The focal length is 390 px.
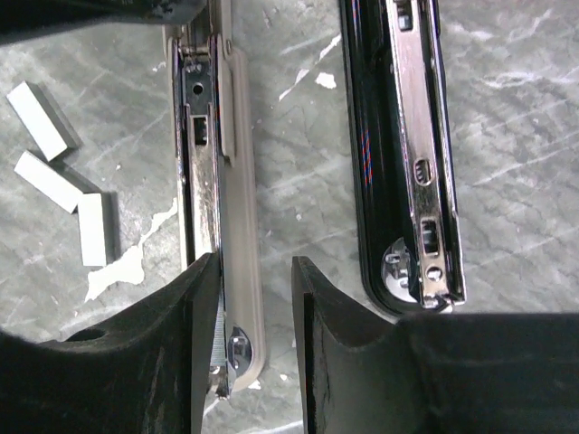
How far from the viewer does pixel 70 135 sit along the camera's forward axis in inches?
6.98

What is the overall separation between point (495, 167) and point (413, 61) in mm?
62

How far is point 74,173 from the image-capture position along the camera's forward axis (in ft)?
0.588

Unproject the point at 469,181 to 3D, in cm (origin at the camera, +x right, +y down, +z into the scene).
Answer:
(7.7, -1.5, 17.1)

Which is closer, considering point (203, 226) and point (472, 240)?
point (203, 226)

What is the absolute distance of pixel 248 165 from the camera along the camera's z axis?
17.0 cm

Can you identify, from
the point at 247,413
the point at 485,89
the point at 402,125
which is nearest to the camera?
the point at 402,125

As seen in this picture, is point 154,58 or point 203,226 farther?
point 154,58

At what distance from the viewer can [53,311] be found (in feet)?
0.612

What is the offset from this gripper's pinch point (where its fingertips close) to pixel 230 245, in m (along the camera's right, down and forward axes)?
(-0.012, -0.006, 0.016)

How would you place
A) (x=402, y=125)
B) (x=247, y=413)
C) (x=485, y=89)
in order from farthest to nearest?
(x=247, y=413)
(x=485, y=89)
(x=402, y=125)

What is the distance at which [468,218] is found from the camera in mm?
172

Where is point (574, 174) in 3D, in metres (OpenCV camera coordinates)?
(0.119, -0.018, 0.168)

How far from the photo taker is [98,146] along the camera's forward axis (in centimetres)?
17.7

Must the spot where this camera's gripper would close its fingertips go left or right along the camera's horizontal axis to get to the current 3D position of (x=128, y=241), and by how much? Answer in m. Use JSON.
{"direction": "left", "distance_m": 0.063}

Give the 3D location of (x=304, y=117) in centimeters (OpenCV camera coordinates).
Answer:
(0.6, -4.3, 17.1)

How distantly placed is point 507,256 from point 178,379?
0.490 feet

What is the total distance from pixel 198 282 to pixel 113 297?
0.095 meters

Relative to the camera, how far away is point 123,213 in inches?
7.08

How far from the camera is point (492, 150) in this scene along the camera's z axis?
0.554ft

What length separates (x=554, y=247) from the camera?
17.2 centimetres

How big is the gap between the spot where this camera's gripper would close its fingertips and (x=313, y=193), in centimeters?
4.5

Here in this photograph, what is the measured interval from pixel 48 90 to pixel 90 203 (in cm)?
5.7

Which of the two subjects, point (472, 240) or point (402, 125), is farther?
point (472, 240)

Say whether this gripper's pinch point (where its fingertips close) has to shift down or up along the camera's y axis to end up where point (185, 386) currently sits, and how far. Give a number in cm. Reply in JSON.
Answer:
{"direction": "down", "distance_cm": 2.1}

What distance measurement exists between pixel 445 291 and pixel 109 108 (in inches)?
6.37

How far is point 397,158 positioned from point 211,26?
0.282ft
